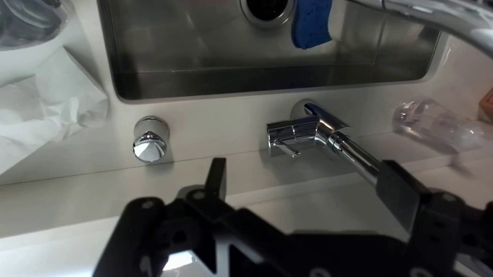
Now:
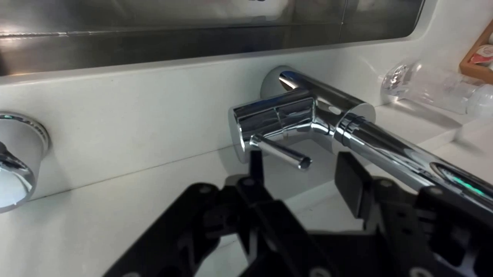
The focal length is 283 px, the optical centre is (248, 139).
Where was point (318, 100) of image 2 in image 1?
[320, 122]
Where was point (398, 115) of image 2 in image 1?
[405, 140]
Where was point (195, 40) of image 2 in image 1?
[253, 76]
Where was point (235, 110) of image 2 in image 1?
[268, 125]
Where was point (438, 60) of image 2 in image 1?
[452, 99]
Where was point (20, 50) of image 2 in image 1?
[147, 82]
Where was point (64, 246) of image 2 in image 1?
[171, 187]
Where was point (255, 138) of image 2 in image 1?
[277, 142]
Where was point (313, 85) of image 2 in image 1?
[323, 113]
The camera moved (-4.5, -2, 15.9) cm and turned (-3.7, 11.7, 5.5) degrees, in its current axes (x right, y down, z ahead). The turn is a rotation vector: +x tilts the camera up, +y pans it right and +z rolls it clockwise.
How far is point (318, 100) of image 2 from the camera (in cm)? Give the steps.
In image 1: (320, 122)
Lens distortion: small
Corrected for the turn = (320, 122) rotated by (3.7, -11.7, -5.5) degrees = (258, 100)
Parallax in x = 258 - 318 = -60 px
Pixels from centre = 258 - 248 = 10 px
Depth = (focal length · move right - pixels from centre · move ahead) / parallax = (283 · (-4.5) - 10 · 15.9) / (-60) = (-1273.5 - 159) / (-60) = -1432.5 / (-60) = 23.9 cm
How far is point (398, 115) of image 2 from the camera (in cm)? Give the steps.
In image 1: (405, 140)
Lens distortion: small
Corrected for the turn = (405, 140) rotated by (3.7, -11.7, -5.5) degrees = (335, 111)
Parallax in x = 335 - 398 = -63 px
Pixels from centre = 335 - 248 = 87 px
Depth = (focal length · move right - pixels from centre · move ahead) / parallax = (283 · (-4.5) - 87 · 15.9) / (-63) = (-1273.5 - 1383.3) / (-63) = -2656.8 / (-63) = 42.2 cm
